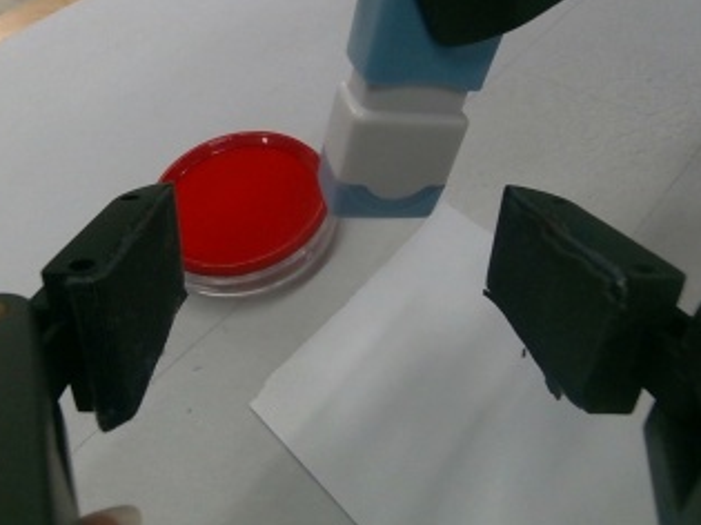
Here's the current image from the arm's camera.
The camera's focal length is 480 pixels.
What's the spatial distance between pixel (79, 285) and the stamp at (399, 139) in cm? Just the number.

6.1

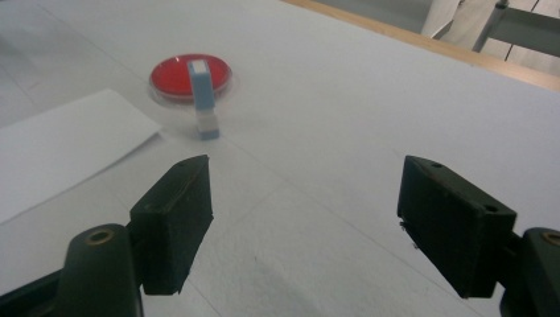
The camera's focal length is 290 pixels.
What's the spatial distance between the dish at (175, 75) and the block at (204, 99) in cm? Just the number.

9.5

